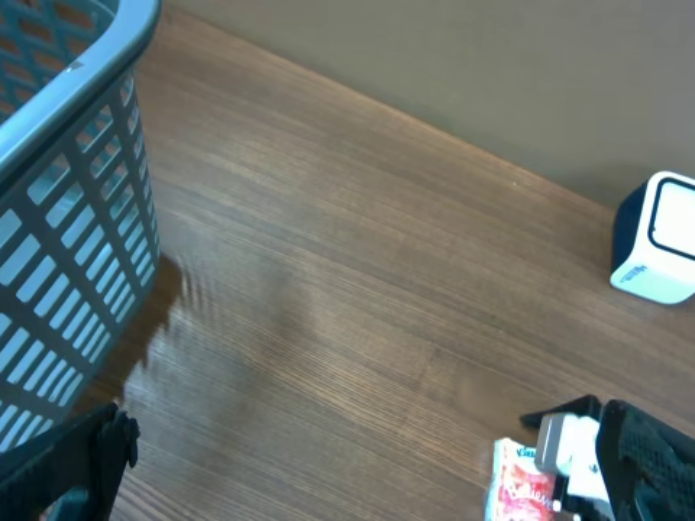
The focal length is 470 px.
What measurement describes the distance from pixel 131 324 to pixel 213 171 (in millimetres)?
192

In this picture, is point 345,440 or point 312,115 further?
point 312,115

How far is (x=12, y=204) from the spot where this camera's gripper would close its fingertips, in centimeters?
19.9

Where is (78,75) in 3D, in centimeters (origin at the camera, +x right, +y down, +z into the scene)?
(-11.5, -7.9, 20.3)

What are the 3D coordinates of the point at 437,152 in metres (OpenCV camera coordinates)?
(0.116, -0.137, 0.594)

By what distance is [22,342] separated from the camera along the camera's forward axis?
0.866ft

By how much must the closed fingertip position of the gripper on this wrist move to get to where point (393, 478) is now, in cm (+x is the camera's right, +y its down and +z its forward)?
(3.7, 15.5, 31.0)

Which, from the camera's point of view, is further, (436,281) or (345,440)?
(436,281)

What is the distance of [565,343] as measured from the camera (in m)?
0.487

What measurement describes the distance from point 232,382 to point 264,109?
0.342 m

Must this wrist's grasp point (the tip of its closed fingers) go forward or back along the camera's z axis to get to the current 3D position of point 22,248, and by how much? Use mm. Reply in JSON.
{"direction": "forward", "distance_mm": 136}

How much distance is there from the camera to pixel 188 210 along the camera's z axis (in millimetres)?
507

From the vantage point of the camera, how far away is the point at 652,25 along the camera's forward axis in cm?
42.6

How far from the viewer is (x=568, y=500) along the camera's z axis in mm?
319

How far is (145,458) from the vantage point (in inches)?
15.31

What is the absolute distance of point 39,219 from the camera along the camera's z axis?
9.24 inches

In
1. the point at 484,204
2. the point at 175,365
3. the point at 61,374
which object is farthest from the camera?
the point at 484,204

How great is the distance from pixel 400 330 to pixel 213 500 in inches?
8.75

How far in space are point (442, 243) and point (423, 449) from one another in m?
0.221

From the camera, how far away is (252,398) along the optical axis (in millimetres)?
423

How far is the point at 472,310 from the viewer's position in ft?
1.614

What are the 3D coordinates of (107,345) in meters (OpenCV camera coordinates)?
(-0.199, 0.070, 0.396)

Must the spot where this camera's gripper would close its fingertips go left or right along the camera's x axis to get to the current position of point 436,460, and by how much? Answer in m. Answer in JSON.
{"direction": "right", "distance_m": 0.078}

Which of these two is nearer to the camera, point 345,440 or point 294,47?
point 345,440

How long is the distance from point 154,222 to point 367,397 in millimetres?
241

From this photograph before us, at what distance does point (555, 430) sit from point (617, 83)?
0.374 m

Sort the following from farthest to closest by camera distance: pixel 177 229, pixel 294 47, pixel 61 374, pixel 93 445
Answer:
pixel 294 47 → pixel 177 229 → pixel 61 374 → pixel 93 445
